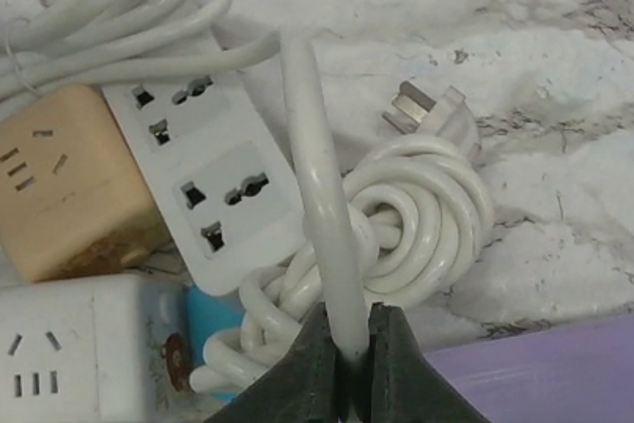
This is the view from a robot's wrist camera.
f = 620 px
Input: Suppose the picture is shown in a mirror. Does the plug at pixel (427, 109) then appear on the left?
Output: yes
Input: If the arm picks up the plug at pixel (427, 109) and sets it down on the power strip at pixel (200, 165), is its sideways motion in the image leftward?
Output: yes
